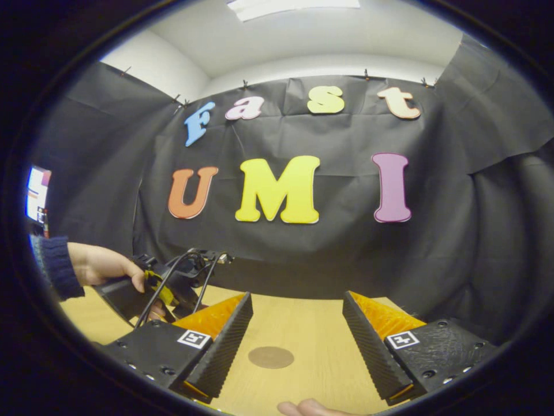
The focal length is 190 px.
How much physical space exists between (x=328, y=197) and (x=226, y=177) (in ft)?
1.60

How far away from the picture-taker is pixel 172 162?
40.60 inches

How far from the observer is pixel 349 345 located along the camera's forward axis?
0.975 ft

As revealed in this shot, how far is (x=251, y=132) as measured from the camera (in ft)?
2.91

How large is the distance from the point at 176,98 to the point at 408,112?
173.2cm

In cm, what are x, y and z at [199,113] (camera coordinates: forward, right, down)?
(111.7, -59.9, -78.4)

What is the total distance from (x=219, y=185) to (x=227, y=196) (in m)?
0.09

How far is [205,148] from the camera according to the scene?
3.176 feet

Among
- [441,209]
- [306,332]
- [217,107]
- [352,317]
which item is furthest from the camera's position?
[217,107]

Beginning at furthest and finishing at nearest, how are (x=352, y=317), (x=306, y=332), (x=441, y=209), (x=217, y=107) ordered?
(x=217, y=107) → (x=441, y=209) → (x=306, y=332) → (x=352, y=317)

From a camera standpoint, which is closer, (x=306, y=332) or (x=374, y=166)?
(x=306, y=332)

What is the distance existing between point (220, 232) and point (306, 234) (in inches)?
14.78

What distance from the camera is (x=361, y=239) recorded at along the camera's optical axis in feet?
1.99

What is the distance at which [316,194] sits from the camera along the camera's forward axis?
0.70 metres

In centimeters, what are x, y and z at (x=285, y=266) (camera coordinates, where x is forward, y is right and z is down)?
(68.1, 3.0, 25.3)

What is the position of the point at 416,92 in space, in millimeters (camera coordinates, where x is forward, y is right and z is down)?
(605, 742, -761)

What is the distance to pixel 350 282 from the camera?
610 millimetres

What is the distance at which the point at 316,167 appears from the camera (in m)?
0.72

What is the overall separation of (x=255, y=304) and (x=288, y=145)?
76.2cm

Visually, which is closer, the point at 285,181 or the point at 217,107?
the point at 285,181

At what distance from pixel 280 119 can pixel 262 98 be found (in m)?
0.28

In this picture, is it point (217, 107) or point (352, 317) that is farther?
point (217, 107)

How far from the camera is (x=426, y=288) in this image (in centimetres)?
46.1
